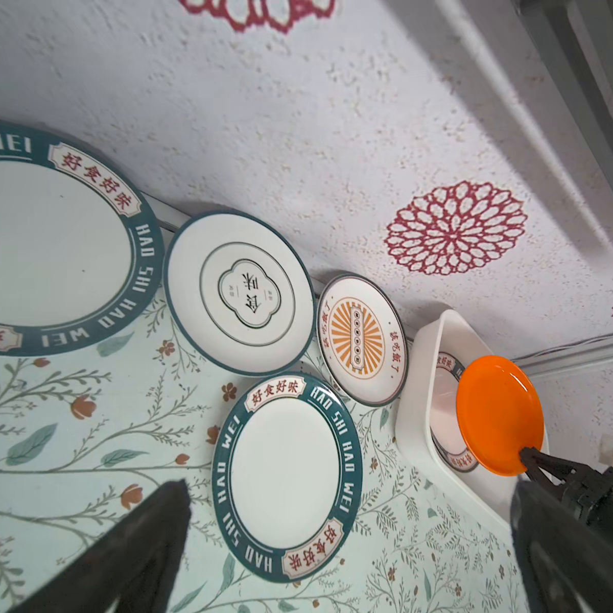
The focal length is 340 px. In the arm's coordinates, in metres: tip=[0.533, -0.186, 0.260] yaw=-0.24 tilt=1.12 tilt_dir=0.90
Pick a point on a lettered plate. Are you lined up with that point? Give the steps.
Lettered plate: pixel (25, 256)
Spot straight below the gripper: (123, 502)
Offset right in the picture ≈ -0.112 m
Offset up in the picture ≈ 0.161 m
Picture right, in the arm's axes = (cos(yaw), sin(yaw)) = (cos(-0.24), sin(-0.24)) = (0.971, -0.238)
Picture up, in the arm's axes = (-sin(yaw), cos(yaw)) = (0.238, 0.971)
Move = offset right × picture right + offset up × picture up = -0.112 × (0.971, -0.238) + 0.161 × (0.238, 0.971) = (-0.070, 0.183) m
Goal = tip + move = (0.533, -0.186) + (-0.070, 0.183) = (0.463, -0.003) m
Length of the move = √((-0.070)² + 0.183²) = 0.196 m
Lined up (within 0.02 m)? 0.196 ≥ 0.02, so no
